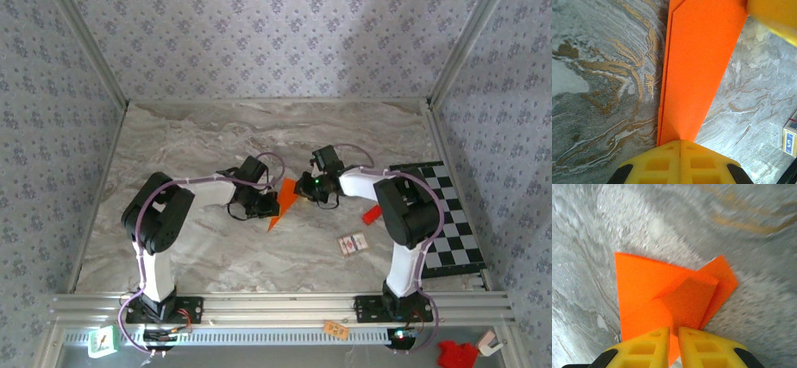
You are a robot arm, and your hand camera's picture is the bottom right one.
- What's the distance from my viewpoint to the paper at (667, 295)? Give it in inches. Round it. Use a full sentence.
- The distance between the lens and the paper at (667, 295) is 4in.
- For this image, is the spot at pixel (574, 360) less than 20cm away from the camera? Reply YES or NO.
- NO
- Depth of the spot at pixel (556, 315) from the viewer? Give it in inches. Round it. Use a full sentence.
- The spot at pixel (556, 315) sits 10in from the camera.
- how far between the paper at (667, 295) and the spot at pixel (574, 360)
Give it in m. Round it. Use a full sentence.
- A string stretched from the paper at (667, 295) to the spot at pixel (574, 360) would measure 0.28m.
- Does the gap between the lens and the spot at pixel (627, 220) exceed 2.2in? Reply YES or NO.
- YES
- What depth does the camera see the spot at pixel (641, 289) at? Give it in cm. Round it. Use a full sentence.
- From where the picture was taken, the spot at pixel (641, 289) is about 10cm away.
